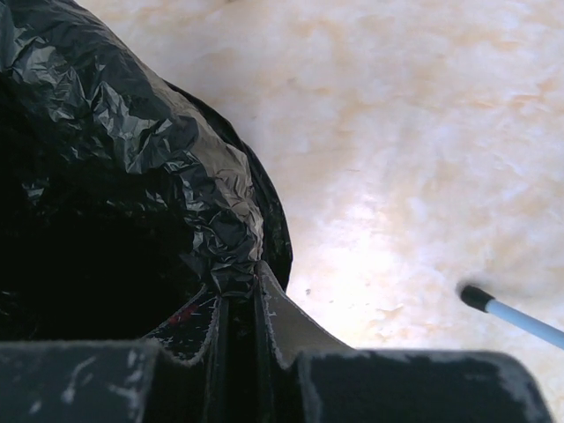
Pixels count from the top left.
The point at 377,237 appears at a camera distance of 38 cm.
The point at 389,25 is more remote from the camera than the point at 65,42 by 23 cm.
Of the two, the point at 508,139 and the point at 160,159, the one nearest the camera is the point at 160,159.
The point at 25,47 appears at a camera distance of 12 cm.
